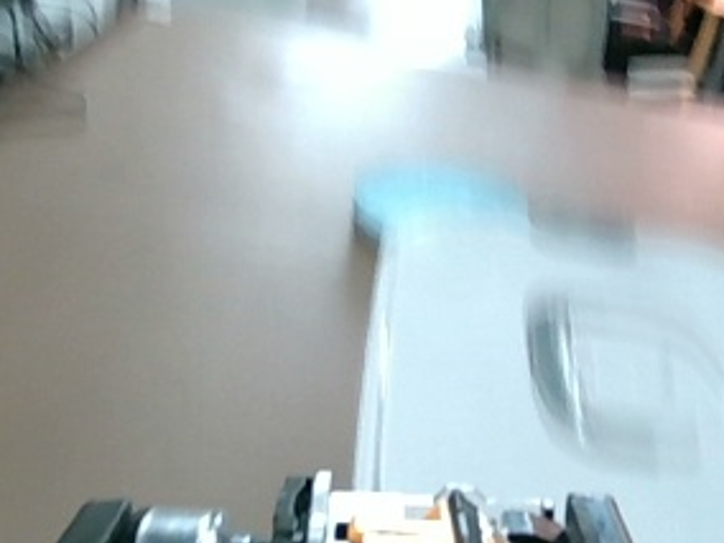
Compared to the surface at (608,294), how much farther from the lens is the surface at (182,238)? Give it in centimetres.
34.7 cm.

How far is the surface at (108,432) from me, looking through this camera? Give it in centimetres.
62.1 cm.

Could you figure out which of the surface at (398,302) and the surface at (136,80) is farther away?
The surface at (136,80).

So how far away from us is the surface at (317,98) in this picture? Give it in centimetres.
129.7 cm.

